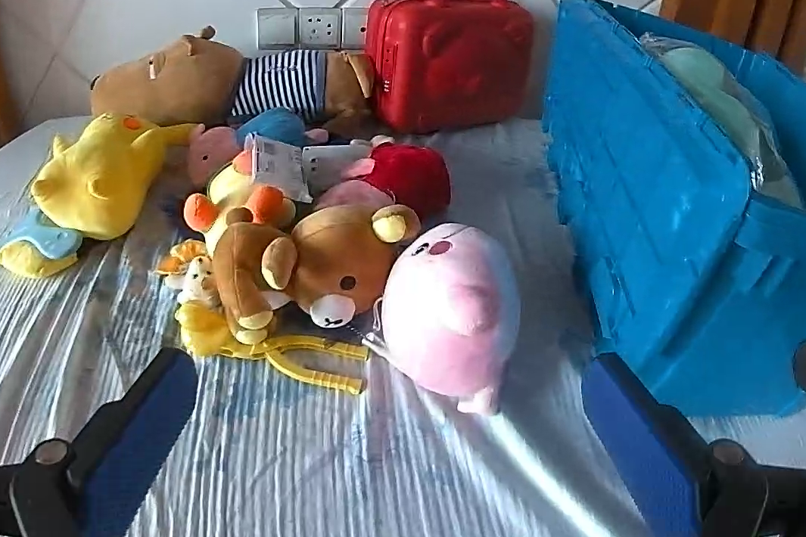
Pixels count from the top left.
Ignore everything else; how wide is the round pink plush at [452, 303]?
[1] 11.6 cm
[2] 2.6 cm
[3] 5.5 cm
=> 1
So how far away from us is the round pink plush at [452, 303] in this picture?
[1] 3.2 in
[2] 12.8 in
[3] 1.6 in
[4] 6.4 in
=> 2
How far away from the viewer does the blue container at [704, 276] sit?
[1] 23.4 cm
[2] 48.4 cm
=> 1
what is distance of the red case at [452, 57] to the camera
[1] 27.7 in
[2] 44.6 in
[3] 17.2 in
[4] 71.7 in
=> 1
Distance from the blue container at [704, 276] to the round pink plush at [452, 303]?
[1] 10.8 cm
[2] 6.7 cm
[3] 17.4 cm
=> 3
